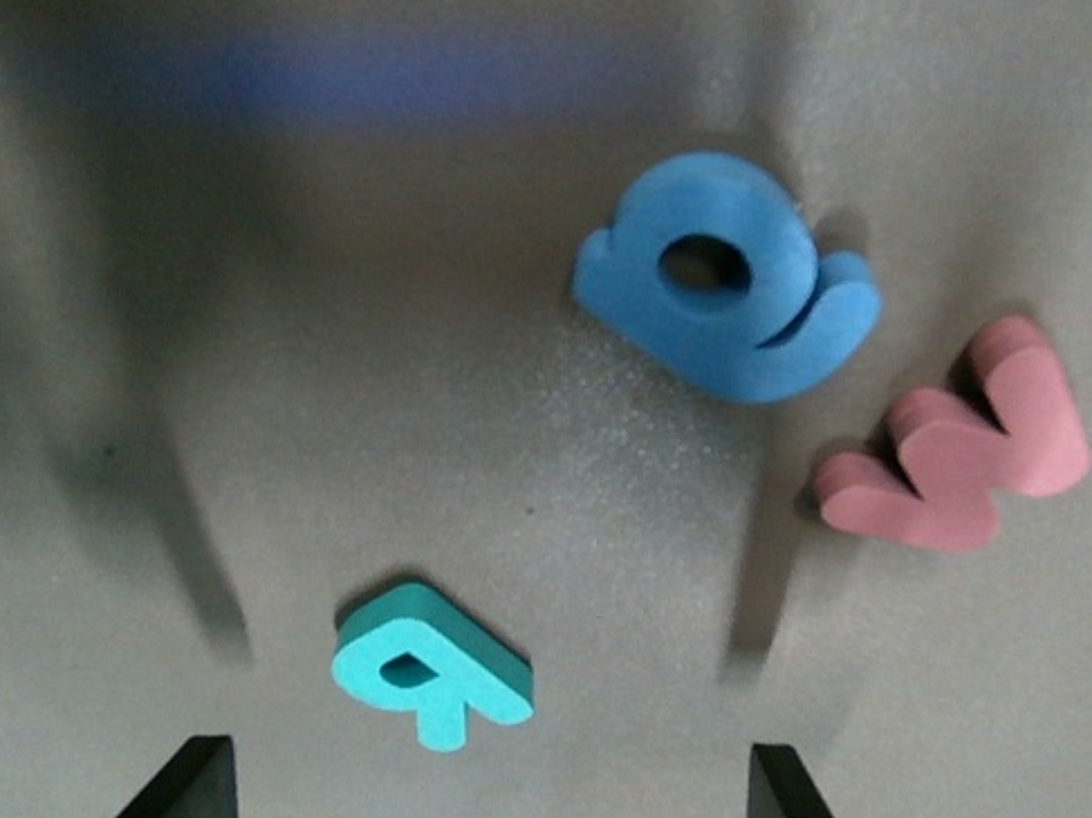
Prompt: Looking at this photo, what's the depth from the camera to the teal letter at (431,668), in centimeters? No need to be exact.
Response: 15 centimeters

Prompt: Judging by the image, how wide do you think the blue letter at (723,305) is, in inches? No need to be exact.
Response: 1 inch

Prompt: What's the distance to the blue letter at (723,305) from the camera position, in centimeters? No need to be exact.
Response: 10 centimeters

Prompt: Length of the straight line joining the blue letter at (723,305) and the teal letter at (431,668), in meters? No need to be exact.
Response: 0.08 meters

